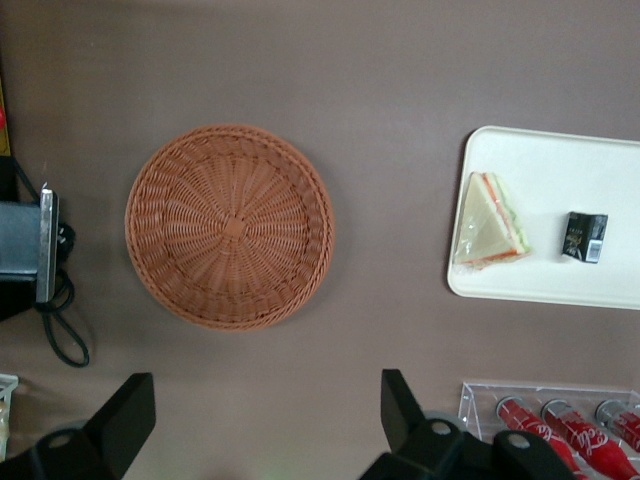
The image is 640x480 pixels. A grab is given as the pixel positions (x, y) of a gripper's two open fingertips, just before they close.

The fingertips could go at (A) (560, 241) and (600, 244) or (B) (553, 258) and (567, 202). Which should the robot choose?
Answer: A

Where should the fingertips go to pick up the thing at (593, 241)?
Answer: [[576, 263], [589, 208]]

